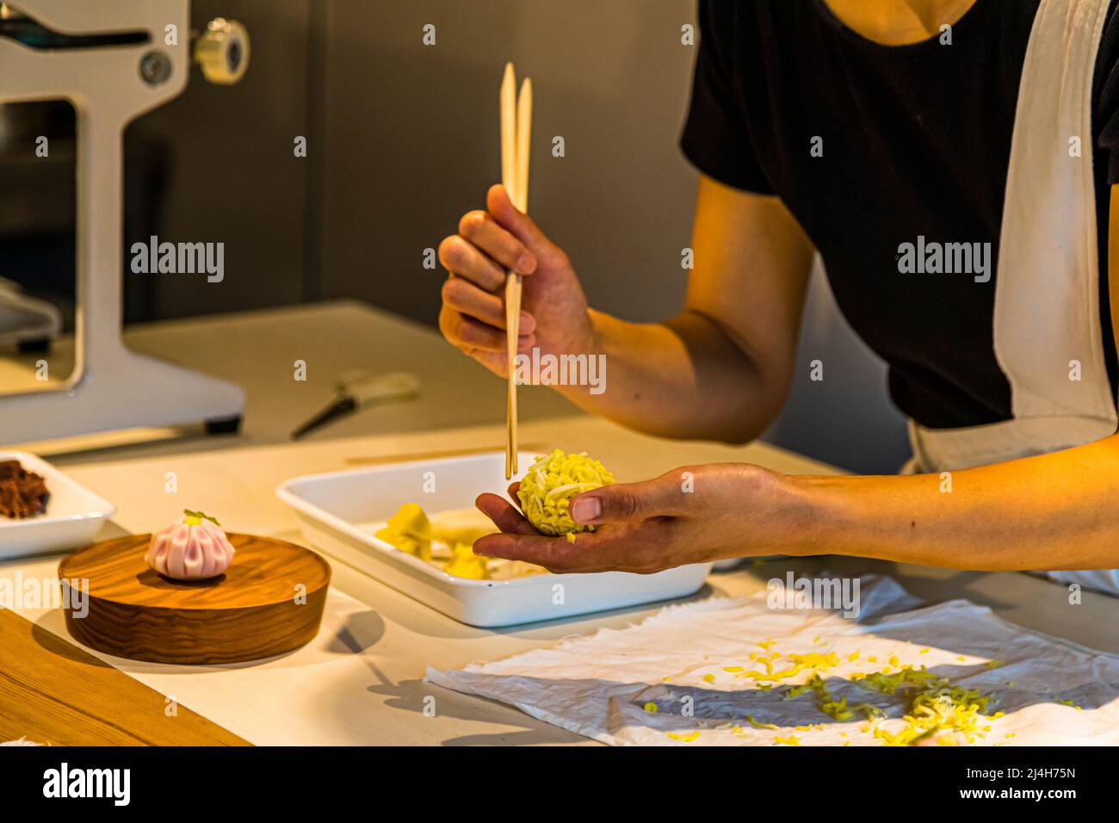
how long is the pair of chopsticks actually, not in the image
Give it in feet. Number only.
0.7
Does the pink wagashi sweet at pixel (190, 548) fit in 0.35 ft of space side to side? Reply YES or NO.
YES
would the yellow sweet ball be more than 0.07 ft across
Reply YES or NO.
YES
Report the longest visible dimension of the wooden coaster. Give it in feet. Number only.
0.4
